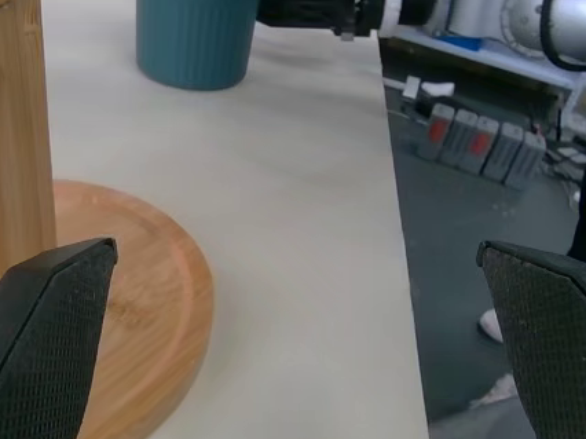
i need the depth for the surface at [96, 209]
0.22 m
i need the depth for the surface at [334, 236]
0.27 m
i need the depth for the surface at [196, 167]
0.29 m
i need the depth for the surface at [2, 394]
0.06 m
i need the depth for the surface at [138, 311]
0.18 m
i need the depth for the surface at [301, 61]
0.44 m
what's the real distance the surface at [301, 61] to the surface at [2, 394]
0.41 m
